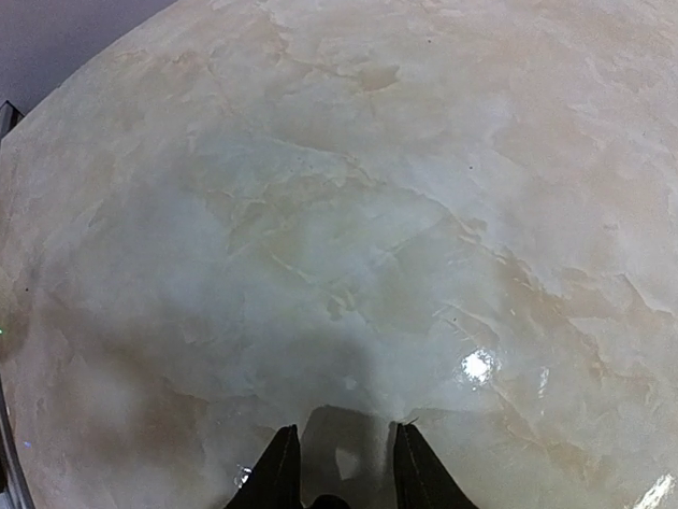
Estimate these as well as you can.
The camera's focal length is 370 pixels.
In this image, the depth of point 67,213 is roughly 15.0 cm.
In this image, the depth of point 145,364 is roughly 11.7 cm.
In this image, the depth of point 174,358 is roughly 11.6 cm.
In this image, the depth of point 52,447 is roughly 11.0 cm.
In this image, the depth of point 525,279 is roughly 10.6 cm.
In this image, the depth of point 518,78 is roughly 13.4 cm.
